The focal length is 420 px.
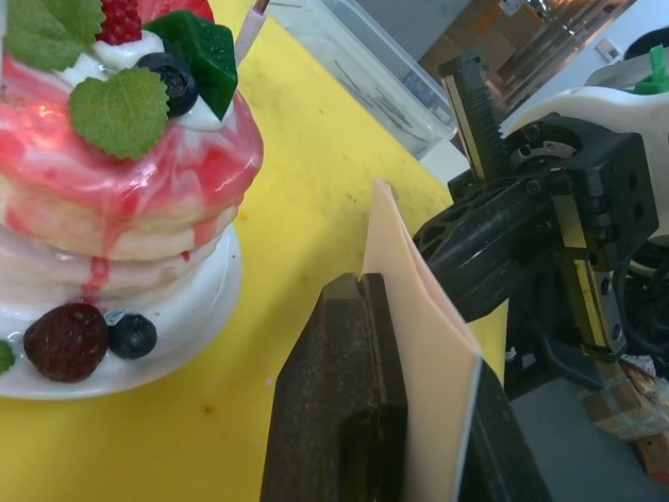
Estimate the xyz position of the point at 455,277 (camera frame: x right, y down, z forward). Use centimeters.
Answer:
(3.1, 0.7, 10.9)

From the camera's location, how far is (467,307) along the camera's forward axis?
11.2cm

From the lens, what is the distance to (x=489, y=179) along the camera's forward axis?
0.146 metres

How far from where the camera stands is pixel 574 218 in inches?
4.83

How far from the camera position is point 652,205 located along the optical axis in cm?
12.2

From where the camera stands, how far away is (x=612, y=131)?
122 millimetres

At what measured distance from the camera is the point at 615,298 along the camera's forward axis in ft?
0.443

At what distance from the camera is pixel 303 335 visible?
0.216 feet

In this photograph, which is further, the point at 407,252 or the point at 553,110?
the point at 553,110

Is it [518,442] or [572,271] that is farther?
[572,271]

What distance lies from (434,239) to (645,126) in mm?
69

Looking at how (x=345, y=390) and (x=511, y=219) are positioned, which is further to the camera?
(x=511, y=219)

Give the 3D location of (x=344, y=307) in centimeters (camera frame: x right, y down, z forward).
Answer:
(0.1, 0.9, 6.5)

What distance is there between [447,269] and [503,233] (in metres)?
0.023

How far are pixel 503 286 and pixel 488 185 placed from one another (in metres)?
0.035

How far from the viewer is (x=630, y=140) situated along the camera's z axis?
4.61 inches

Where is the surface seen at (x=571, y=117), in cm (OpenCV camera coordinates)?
(7.3, -4.1, 12.9)

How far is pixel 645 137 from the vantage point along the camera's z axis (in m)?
0.117

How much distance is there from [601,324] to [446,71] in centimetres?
9.8
